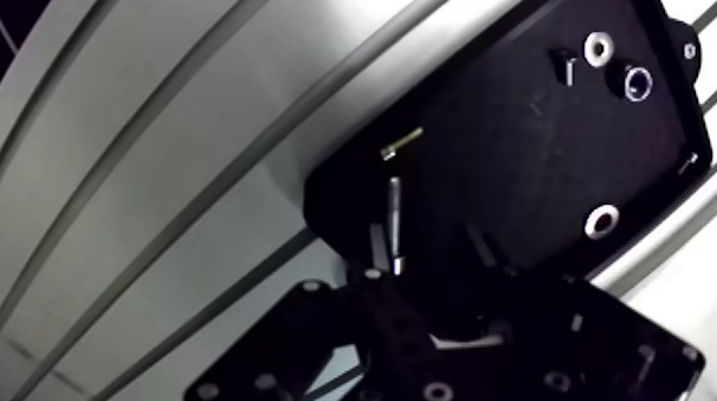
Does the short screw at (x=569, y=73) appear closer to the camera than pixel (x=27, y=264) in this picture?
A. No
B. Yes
B
